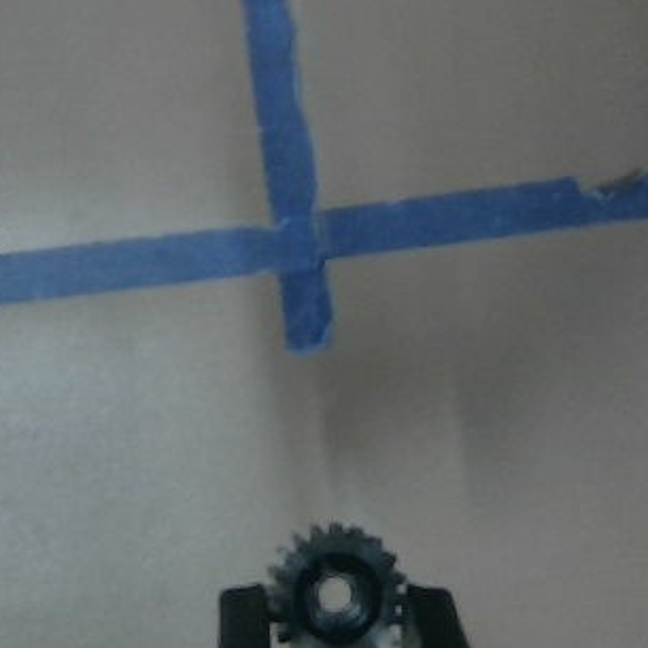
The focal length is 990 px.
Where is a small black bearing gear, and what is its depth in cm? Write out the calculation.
Pixel: (334, 593)
Edge pixels: (268, 592), (401, 601)
Apparent size = sqrt((401 - 268)^2 + (601 - 592)^2) = 133 px
Physical size: about 2.1 cm
Distance from the camera = focal length * physical size / apparent size = 990 * 2.1 / 133 = 15.6 cm
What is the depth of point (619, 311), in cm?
19.5
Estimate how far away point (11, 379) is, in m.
0.20
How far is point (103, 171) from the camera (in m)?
0.19
